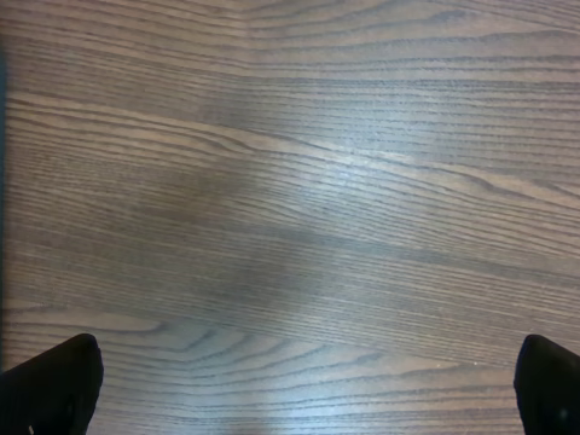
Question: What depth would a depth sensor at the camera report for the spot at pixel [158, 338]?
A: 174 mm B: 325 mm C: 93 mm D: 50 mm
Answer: B

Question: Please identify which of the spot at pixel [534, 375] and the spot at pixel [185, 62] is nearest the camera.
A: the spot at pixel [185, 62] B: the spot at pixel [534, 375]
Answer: B

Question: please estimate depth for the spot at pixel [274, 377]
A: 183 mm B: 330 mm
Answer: B

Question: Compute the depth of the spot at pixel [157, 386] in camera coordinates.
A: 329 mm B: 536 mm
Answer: A

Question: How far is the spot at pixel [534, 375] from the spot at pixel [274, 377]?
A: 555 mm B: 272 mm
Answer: B

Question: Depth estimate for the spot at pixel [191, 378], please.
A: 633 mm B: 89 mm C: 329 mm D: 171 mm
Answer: C

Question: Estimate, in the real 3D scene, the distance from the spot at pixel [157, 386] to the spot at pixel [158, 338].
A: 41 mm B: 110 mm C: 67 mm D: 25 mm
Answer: A

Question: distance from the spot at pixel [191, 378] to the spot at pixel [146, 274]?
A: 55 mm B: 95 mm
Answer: B

